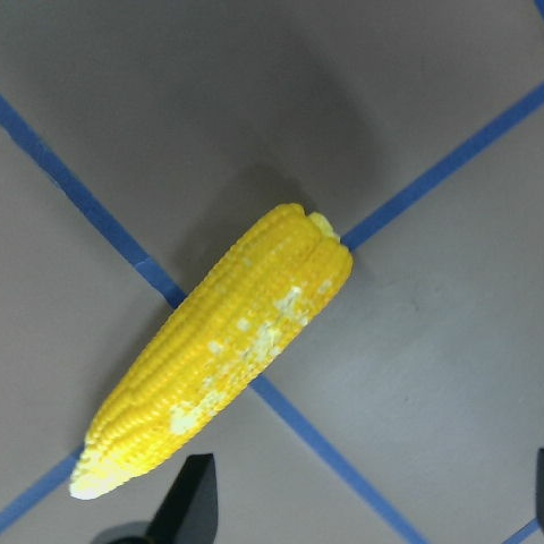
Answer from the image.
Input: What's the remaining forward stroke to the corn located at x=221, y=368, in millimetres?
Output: roughly 75 millimetres
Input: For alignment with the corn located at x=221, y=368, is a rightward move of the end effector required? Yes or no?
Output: no
